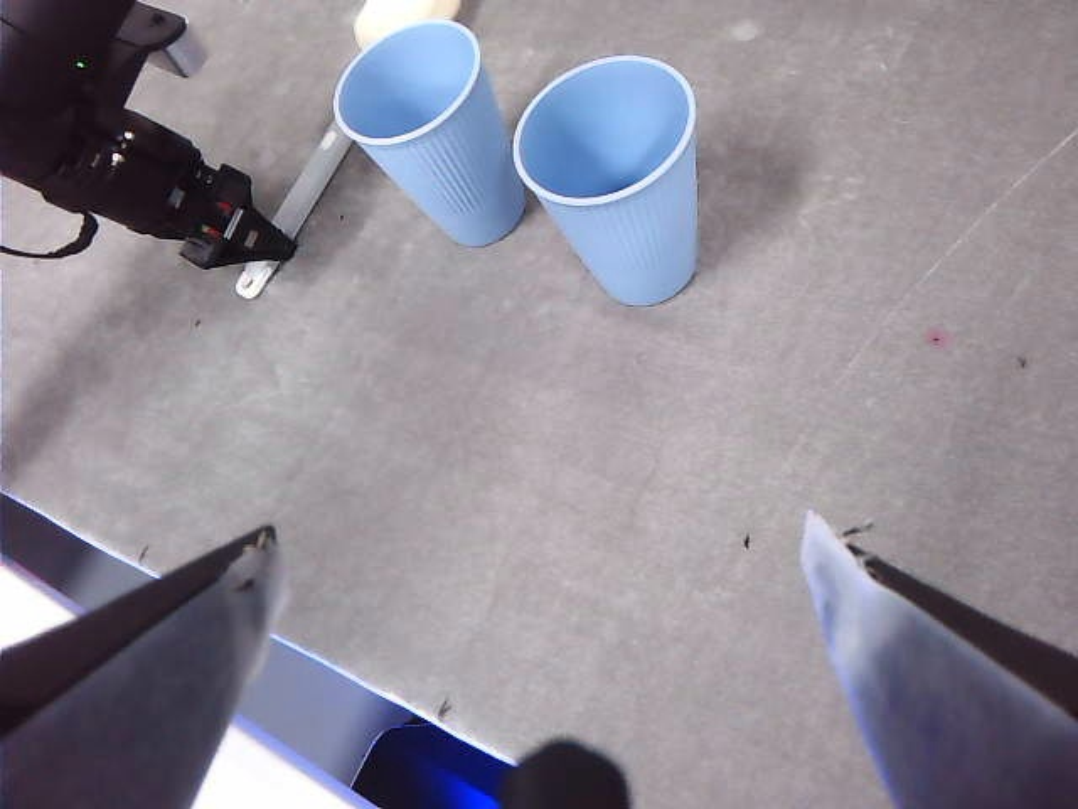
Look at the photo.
Input: Edge to edge, how wide is the cup at column 413, row 100? [centimetres] Reply in plain English.
Output: About 7 cm.
